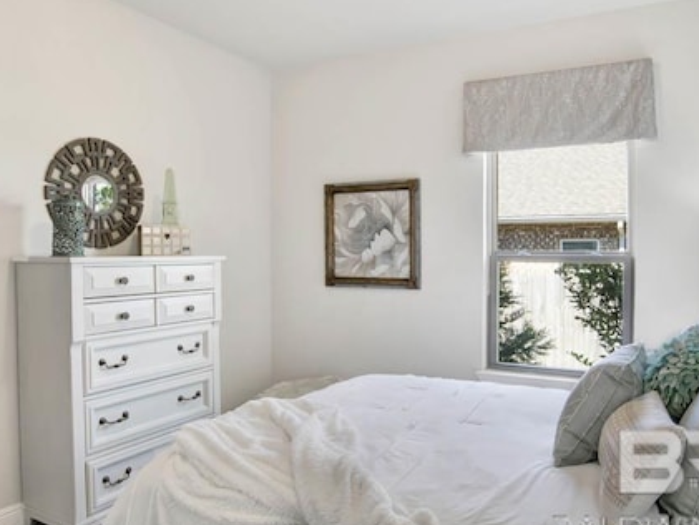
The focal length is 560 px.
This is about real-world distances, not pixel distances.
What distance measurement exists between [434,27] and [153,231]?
2.06m

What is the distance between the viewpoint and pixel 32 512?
267cm

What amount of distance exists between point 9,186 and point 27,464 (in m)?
1.29

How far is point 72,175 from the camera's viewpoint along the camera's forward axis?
116 inches

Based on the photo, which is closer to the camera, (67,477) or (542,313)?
(67,477)

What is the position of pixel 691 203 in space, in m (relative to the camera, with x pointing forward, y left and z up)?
(3.01, -1.88, 0.32)

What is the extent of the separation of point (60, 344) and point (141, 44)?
1.81 meters

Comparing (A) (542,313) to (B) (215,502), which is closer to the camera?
(B) (215,502)

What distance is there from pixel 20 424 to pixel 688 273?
11.5ft

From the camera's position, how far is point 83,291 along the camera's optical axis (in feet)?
8.23

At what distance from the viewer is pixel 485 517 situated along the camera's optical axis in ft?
4.31

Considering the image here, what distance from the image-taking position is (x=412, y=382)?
2.56m

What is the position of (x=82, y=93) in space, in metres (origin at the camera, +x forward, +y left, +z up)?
(3.00, 1.38, 0.88)

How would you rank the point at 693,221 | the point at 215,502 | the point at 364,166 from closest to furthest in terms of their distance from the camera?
the point at 215,502 < the point at 693,221 < the point at 364,166

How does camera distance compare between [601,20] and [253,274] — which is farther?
[253,274]

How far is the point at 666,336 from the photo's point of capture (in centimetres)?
309

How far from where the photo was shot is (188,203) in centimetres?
361

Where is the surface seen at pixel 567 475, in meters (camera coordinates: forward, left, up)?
(1.50, -0.59, -0.58)

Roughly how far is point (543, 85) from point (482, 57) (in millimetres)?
458

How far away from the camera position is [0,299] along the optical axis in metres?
2.67

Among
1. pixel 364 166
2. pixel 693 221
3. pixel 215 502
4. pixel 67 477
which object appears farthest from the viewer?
pixel 364 166

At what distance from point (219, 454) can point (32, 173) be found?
194cm

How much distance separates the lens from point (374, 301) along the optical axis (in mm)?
3934
